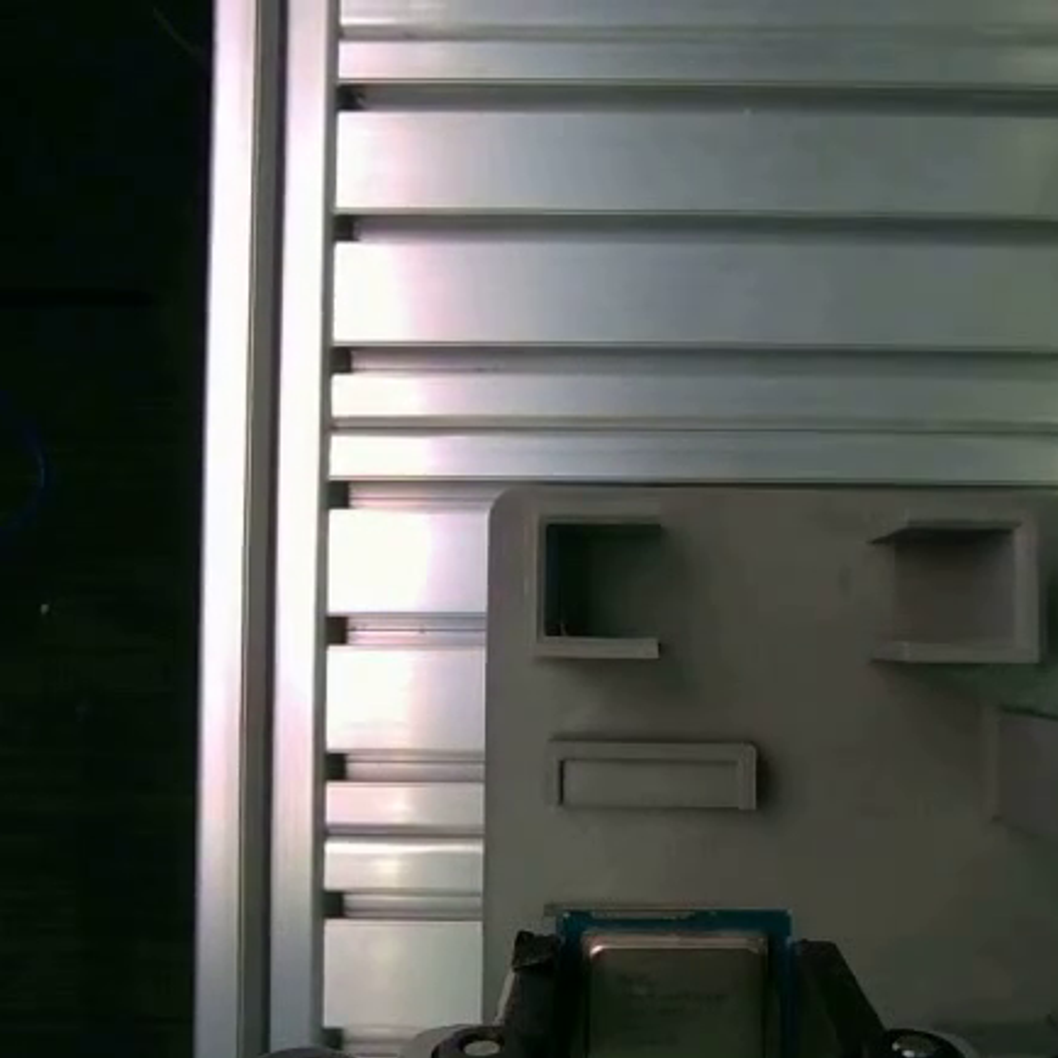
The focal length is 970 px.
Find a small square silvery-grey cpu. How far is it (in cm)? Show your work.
Pixel: (678, 1000)
Opposite edges: (586, 1032), (766, 1032)
Apparent span = 766 - 586 = 180 px
True span ≈ 2.7 cm
Distance = focal length × true span / apparent span = 970 × 2.7 / 180 = 14.6 cm
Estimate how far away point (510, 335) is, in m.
0.29
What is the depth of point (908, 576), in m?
0.28
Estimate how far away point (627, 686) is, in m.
0.28
